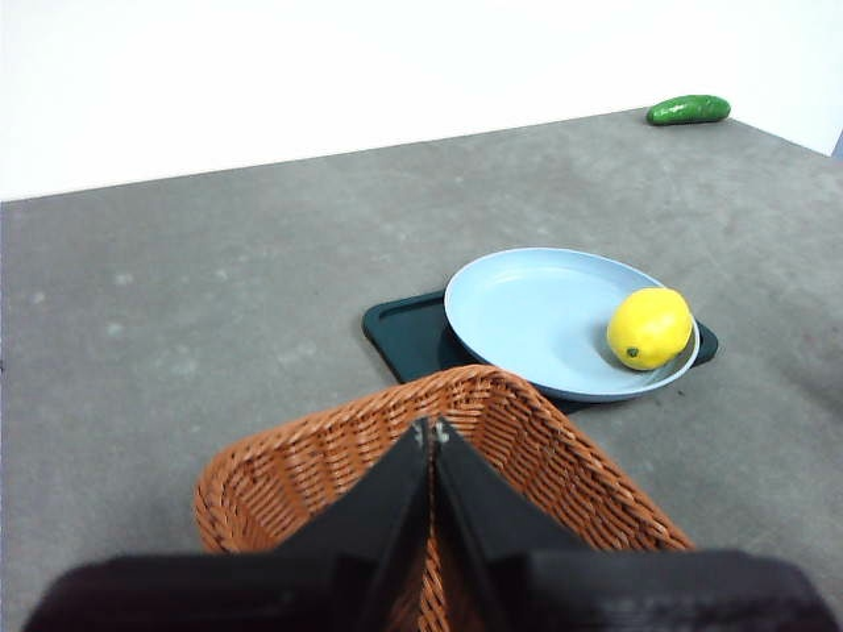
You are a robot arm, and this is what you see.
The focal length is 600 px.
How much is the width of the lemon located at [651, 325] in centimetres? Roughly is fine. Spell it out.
seven centimetres
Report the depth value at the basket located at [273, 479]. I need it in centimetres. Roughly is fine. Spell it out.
thirty-one centimetres
